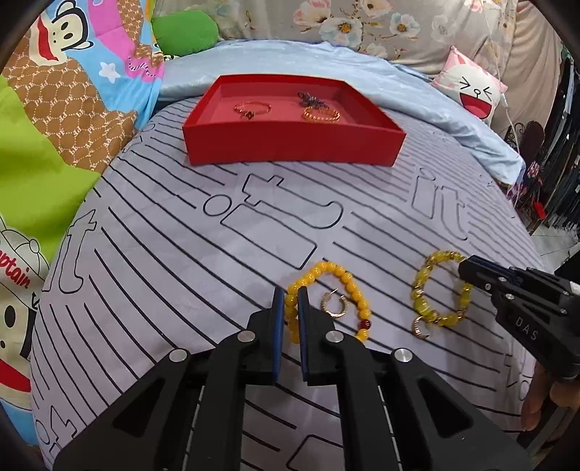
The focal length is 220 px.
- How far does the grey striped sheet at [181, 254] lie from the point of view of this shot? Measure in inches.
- 6.0 inches
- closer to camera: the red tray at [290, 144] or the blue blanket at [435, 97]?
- the red tray
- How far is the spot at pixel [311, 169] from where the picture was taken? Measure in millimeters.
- 226 millimeters
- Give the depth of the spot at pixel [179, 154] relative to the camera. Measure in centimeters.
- 22.9 centimeters
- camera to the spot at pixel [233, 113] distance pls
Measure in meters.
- 0.305 meters
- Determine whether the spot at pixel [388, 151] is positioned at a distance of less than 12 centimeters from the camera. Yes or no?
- no
